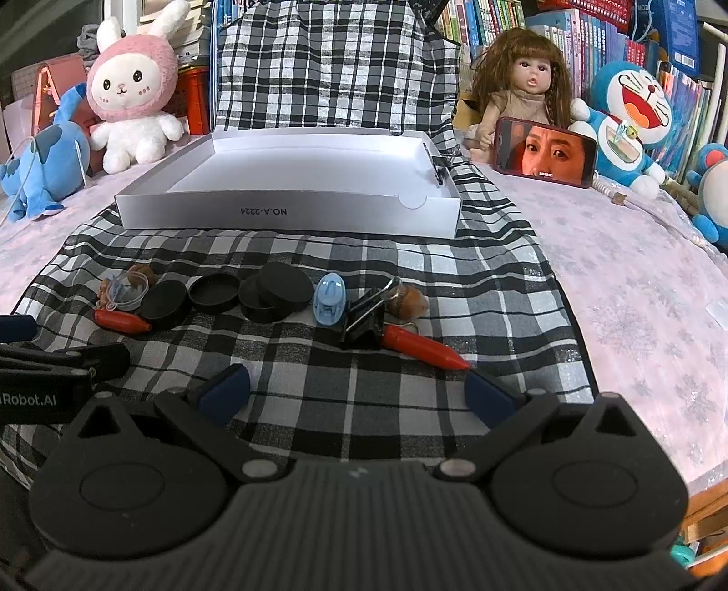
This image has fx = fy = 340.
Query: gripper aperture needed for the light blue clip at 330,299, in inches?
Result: 0.7 in
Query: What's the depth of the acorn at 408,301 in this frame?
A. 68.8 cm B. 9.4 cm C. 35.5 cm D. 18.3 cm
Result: D.
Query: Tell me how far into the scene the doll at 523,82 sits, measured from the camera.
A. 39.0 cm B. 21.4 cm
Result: A.
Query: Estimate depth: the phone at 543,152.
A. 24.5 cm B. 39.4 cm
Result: B.
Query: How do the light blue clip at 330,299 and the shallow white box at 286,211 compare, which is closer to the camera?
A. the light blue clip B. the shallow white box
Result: A.
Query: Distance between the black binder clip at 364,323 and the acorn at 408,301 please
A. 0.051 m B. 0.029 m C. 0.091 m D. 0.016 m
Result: B.
